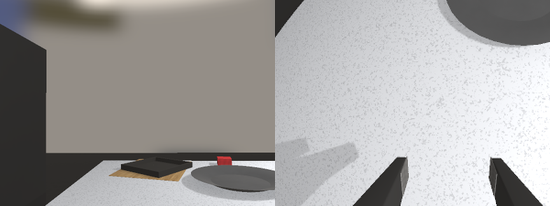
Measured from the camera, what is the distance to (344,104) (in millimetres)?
437

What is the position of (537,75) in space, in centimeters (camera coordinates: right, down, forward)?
(18.7, -4.1, 32.5)

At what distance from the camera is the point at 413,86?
39.4cm

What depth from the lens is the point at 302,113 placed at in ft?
1.551

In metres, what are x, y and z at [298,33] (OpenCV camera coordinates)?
(-0.295, -0.171, 0.549)

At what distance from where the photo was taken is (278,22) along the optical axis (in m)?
0.817

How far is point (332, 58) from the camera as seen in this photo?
0.478m

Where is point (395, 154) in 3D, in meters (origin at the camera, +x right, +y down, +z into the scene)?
(-0.028, 0.081, 0.377)

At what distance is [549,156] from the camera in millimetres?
292

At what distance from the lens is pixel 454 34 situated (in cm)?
39.1

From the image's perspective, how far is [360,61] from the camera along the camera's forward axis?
0.447 m

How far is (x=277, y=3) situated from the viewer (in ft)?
2.499
